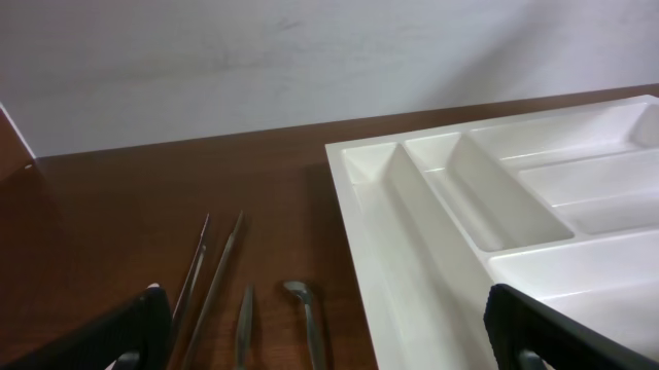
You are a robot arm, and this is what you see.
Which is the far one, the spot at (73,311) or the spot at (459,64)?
the spot at (459,64)
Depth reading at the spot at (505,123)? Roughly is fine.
417 millimeters
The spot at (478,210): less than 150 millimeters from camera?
no
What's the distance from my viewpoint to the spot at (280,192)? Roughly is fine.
436 millimeters
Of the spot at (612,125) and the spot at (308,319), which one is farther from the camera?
the spot at (612,125)
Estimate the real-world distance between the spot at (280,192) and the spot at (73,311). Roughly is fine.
242 millimeters
